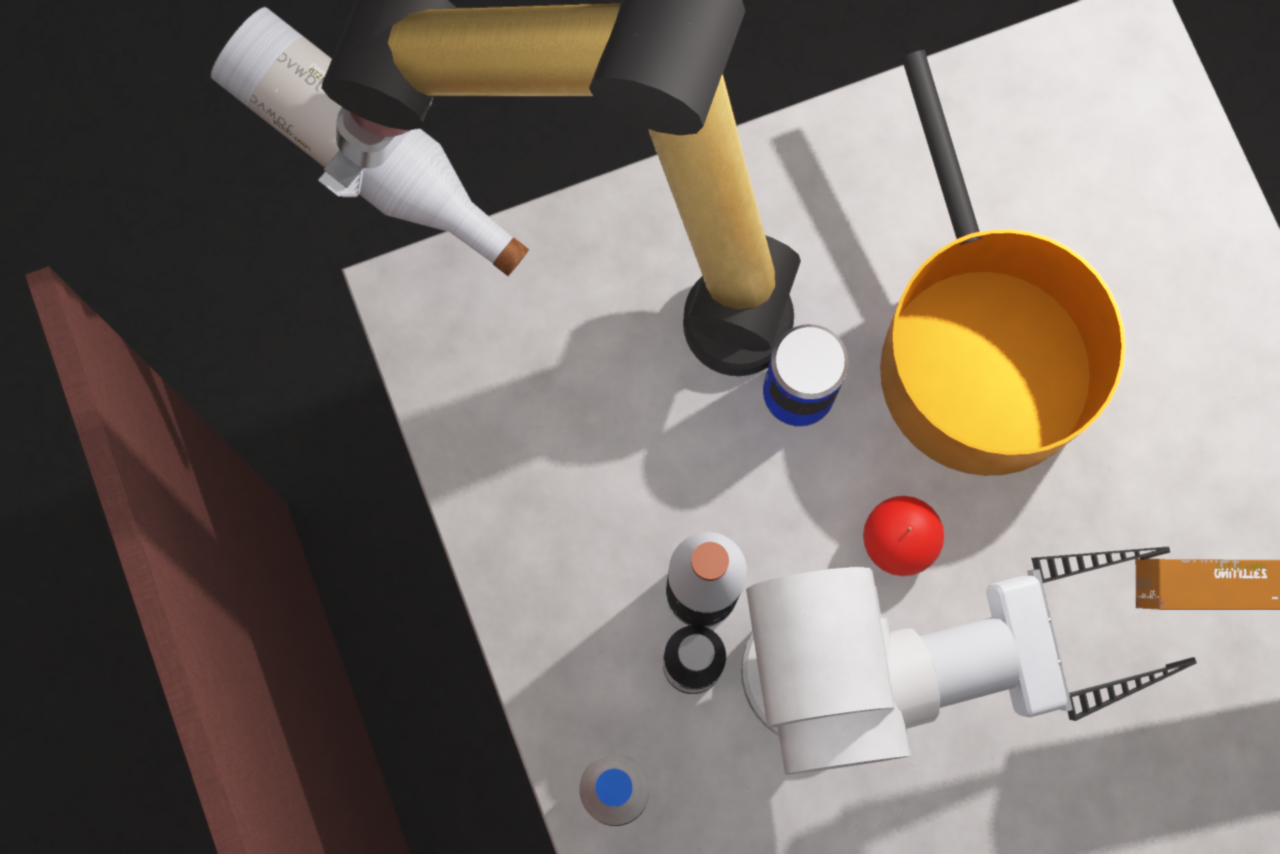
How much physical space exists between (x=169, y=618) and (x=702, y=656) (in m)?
0.434

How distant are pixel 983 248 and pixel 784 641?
1.547 feet

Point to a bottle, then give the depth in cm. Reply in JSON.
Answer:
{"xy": [614, 789], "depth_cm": 160.0}

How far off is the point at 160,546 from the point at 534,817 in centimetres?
109.6

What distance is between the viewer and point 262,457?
2.710 metres

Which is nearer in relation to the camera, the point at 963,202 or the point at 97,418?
the point at 97,418

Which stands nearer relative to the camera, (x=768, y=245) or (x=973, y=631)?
(x=973, y=631)

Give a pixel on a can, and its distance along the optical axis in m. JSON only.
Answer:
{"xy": [805, 374], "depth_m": 1.696}

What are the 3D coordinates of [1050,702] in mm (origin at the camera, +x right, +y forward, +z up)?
(322, 1563, -216)

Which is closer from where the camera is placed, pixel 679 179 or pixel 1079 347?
pixel 679 179

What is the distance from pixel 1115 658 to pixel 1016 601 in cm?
25.2

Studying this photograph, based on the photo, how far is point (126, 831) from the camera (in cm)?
260.6

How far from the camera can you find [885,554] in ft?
5.684

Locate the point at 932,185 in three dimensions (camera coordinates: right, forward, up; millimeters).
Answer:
(273, 1860, 226)

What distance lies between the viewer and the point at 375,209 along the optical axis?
278.3 centimetres

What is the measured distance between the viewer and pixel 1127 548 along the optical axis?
1.789m

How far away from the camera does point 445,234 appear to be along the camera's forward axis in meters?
1.848

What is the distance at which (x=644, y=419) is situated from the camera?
1.812m

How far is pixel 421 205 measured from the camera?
168.0 cm
